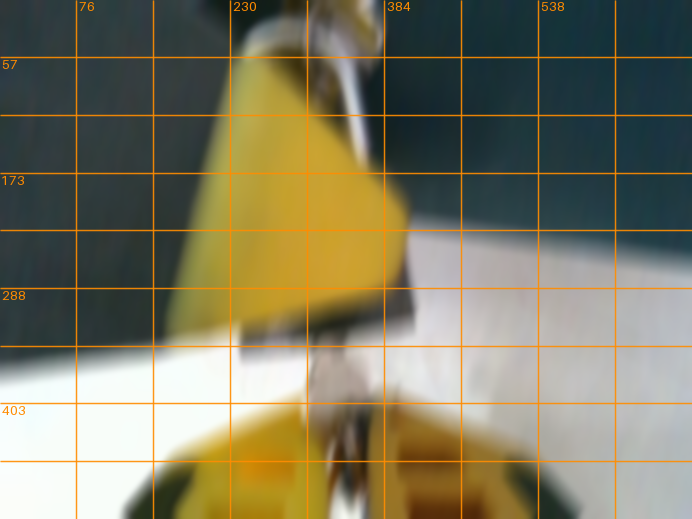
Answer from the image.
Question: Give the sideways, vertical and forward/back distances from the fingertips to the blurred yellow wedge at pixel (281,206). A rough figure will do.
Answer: Using the gripper's own axes, the move from the fingertips to the blurred yellow wedge at pixel (281,206) is 0.01 meters to the left, 0.06 meters up and 0.02 meters back.

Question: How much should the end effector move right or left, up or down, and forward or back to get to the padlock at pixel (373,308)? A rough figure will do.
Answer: Along the gripper's own axes, the padlock at pixel (373,308) is offset from the fingertips by 0.00 meters to the right, 0.03 meters up and 0.01 meters back.

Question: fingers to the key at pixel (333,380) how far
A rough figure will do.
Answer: The key at pixel (333,380) lies roughly 0.02 meters from the fingertips.

